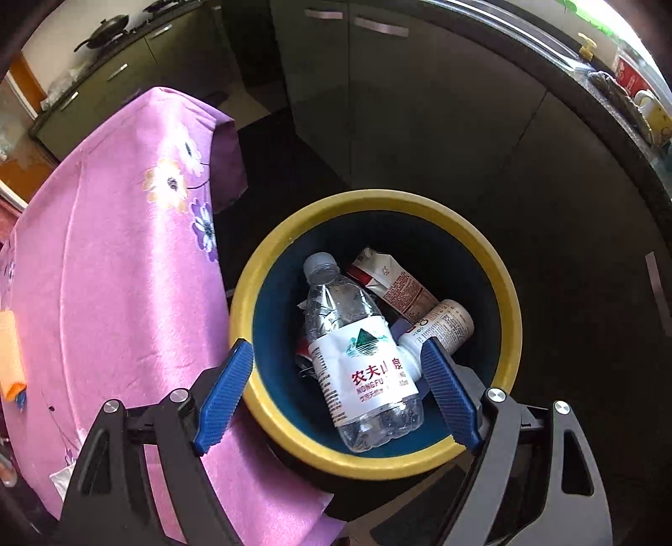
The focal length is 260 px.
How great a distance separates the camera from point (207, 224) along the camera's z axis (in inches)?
10.26

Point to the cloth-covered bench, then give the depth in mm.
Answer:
[126, 273], 162 mm

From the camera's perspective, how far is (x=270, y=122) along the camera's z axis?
1.087m

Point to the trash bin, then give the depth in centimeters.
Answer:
(269, 269), 21.9 centimeters

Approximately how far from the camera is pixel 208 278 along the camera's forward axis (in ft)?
0.733

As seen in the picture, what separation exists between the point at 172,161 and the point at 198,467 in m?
0.274

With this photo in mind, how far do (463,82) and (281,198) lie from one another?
2.505 feet

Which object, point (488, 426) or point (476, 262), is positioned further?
point (476, 262)

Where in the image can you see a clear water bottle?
(361, 361)

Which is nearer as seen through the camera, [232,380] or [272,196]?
[232,380]

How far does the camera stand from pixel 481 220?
1.369ft

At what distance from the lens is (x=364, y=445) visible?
154 mm

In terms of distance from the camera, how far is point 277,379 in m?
0.213

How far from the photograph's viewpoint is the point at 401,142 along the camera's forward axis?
0.484 metres

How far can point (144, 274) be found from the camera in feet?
0.526

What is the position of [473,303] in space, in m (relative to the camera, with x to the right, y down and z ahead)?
(0.134, 0.025, 0.220)

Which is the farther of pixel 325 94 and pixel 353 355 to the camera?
pixel 325 94

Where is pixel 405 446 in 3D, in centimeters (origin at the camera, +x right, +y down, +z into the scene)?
(5.6, 13.2, 16.5)

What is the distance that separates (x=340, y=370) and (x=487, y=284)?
15.1 centimetres

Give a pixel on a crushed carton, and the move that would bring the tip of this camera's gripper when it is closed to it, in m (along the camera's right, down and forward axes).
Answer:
(395, 282), offset (0.058, -0.032, 0.111)

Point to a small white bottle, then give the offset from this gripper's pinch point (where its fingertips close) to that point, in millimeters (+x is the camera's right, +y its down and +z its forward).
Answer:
[441,328], offset (94, 8, 82)

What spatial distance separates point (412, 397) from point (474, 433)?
11.5 centimetres
